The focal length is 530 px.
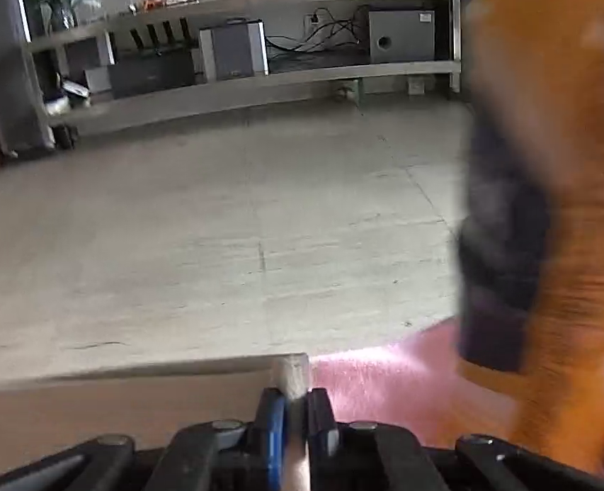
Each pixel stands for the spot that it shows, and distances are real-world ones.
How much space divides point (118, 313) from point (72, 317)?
0.113 m

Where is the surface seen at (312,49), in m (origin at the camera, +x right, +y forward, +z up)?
(0.046, 2.161, 0.841)

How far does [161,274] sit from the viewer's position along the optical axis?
4.013 feet

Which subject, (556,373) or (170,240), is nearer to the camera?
(556,373)

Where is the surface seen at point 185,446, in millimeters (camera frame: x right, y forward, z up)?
(-20, 86, -35)

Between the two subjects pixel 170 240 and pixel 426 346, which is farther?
pixel 170 240

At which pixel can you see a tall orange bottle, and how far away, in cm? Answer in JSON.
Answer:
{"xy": [573, 156], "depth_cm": 14.7}

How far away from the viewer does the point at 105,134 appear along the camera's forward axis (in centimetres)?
217.7

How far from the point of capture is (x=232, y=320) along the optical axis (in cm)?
105.4

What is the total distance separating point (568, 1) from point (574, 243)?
0.077 meters

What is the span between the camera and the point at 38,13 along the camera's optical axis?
1.843 m

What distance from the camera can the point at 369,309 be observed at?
105.1cm

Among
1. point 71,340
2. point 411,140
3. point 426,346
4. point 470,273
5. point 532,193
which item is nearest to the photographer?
point 532,193

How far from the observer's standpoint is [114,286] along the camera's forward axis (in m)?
1.194

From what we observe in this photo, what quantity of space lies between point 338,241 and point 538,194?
1.127m

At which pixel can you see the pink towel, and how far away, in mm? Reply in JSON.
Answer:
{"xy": [382, 375], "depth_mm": 329}

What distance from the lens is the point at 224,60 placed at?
1.963 m

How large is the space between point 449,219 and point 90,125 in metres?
1.609

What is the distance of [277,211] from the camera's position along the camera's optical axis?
1443 millimetres
